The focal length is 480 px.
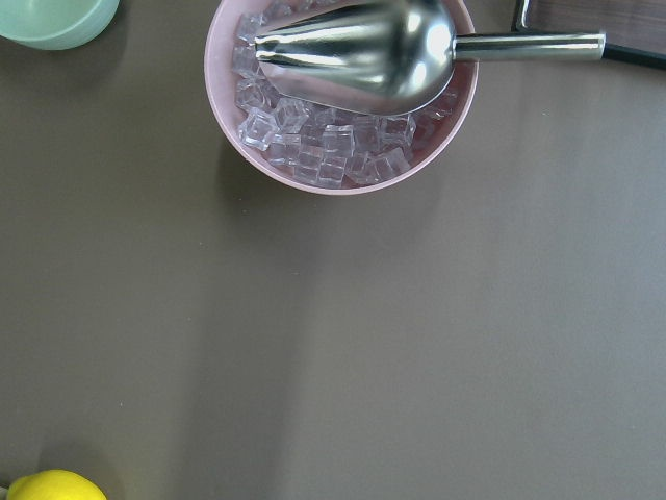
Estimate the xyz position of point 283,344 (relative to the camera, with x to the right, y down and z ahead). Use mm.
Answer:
(-46, 86, 433)

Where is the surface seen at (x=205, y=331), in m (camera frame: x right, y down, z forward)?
(-0.117, 0.075, 0.436)

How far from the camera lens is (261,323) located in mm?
435

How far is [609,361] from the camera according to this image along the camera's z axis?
0.421m

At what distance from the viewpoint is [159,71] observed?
1.514 ft

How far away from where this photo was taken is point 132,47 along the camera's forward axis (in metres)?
0.464

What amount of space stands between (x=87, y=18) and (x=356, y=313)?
35.5 centimetres

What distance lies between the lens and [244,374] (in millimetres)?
431

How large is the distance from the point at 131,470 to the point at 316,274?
23.8 cm

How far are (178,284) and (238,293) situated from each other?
5.6 centimetres

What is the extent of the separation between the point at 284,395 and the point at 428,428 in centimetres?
12.9

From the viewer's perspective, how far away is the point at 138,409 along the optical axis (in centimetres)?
43.1

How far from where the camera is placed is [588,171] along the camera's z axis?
0.439 m

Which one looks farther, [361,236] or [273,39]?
[361,236]

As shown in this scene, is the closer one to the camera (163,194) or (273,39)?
(273,39)

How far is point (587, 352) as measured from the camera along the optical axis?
422mm

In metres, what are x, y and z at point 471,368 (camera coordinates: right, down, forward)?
(0.121, 0.106, 0.425)

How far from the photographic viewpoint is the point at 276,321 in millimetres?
435

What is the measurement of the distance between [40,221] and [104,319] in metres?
0.112

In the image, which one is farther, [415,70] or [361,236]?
[361,236]

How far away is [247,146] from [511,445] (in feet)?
1.107
